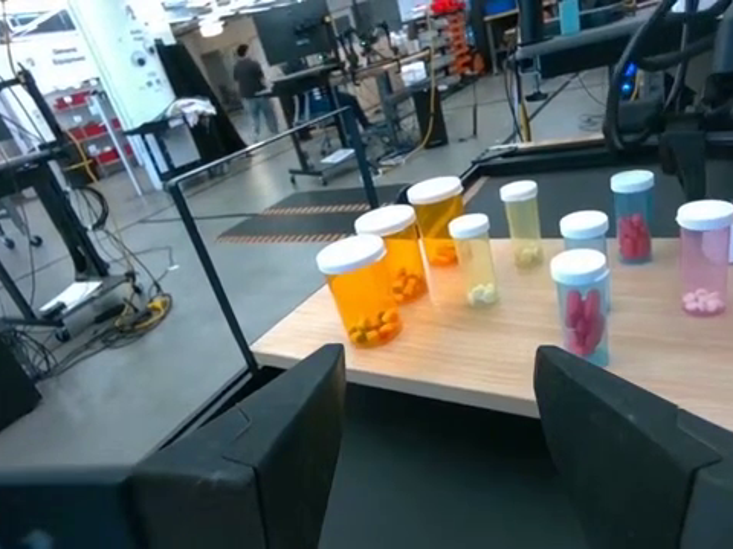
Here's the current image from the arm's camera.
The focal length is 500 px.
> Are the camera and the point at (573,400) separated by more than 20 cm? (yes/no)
No.
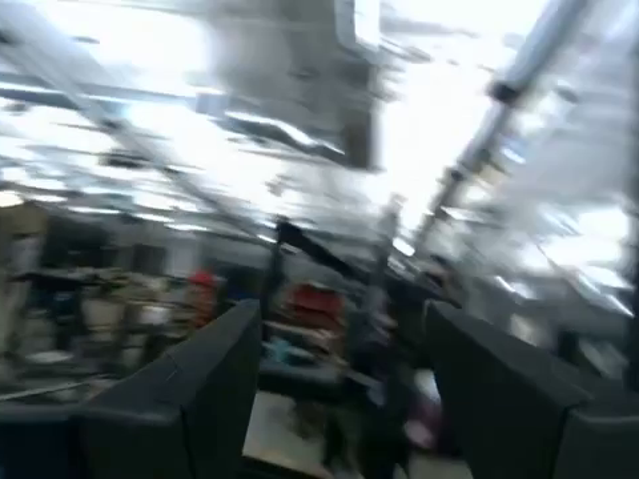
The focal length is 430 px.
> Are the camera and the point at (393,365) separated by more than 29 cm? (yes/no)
Yes.
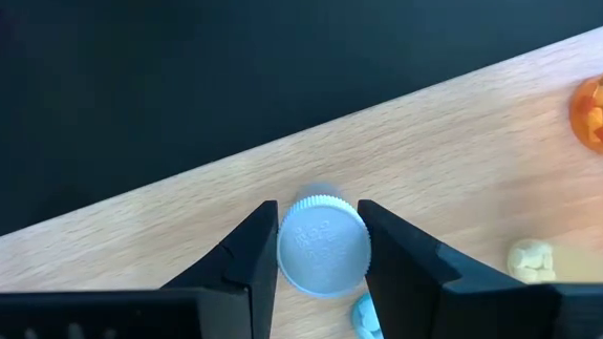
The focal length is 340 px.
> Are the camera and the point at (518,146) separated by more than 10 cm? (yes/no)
Yes.
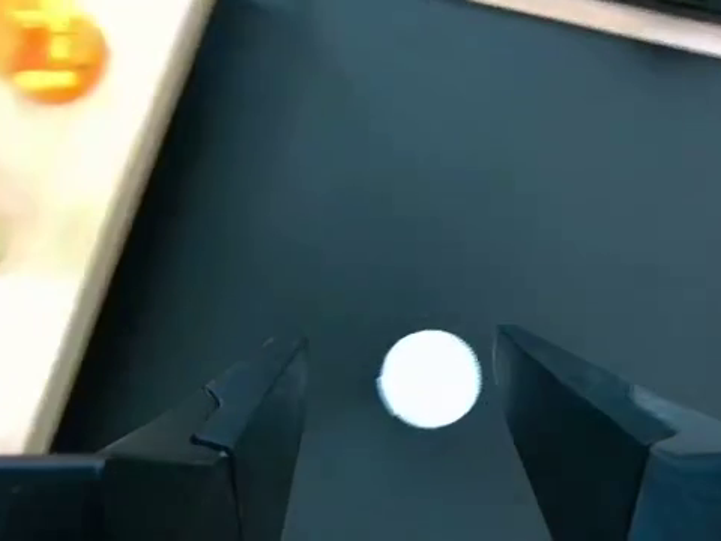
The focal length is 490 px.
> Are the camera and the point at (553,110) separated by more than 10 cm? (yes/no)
Yes.
